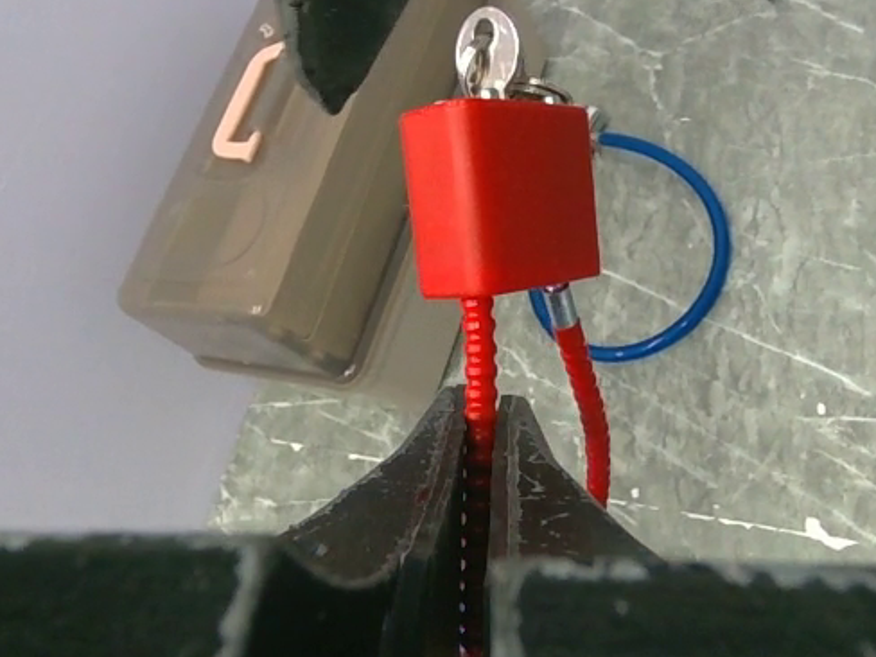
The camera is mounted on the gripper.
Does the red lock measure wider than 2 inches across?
No
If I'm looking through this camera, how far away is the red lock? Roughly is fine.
About 5 inches
